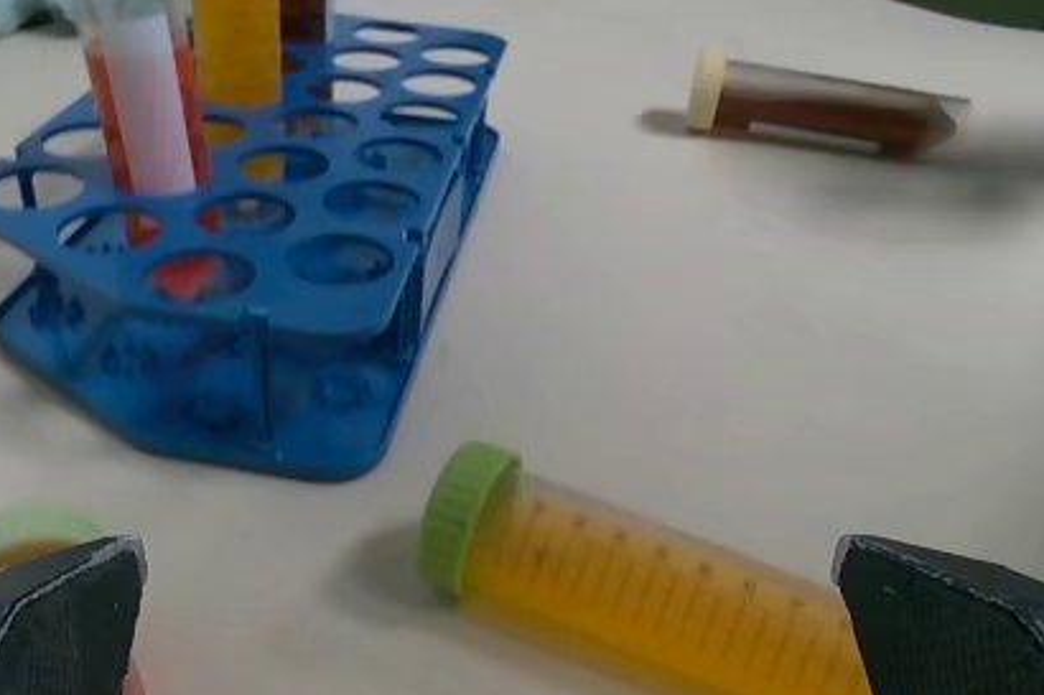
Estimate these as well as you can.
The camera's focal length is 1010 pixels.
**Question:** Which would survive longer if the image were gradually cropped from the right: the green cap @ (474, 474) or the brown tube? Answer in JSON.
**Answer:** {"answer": "the green cap"}

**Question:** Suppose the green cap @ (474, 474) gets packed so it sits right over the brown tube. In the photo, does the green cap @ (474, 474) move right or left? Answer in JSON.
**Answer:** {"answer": "right"}

